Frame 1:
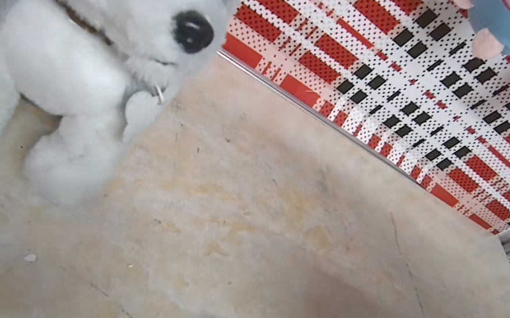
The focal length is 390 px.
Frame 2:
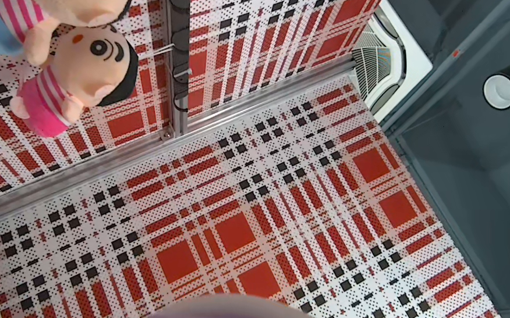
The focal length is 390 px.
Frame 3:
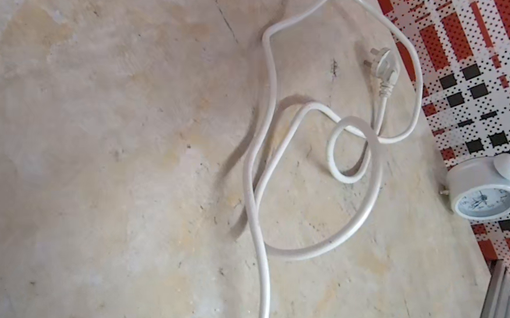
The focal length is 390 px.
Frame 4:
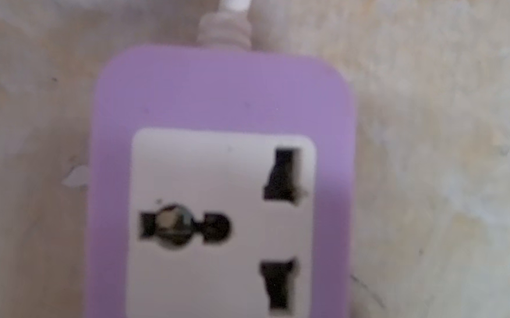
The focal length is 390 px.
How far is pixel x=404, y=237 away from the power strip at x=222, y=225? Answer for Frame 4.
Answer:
0.061 m
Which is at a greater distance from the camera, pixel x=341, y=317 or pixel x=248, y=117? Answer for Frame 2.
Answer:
Pixel x=248, y=117
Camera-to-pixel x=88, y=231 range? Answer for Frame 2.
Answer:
0.817 m
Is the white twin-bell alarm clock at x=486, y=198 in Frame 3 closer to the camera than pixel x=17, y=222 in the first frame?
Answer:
No
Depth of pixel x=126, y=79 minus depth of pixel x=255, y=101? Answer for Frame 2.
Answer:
-0.443 m
